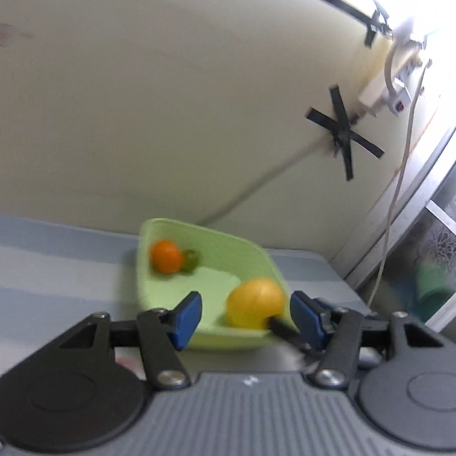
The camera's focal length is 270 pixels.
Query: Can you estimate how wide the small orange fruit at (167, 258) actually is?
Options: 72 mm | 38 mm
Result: 38 mm
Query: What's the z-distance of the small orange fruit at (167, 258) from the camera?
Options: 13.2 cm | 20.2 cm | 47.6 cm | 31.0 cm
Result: 31.0 cm
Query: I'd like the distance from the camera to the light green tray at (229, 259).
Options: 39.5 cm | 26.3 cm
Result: 39.5 cm
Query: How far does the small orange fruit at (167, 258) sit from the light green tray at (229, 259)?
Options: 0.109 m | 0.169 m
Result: 0.109 m
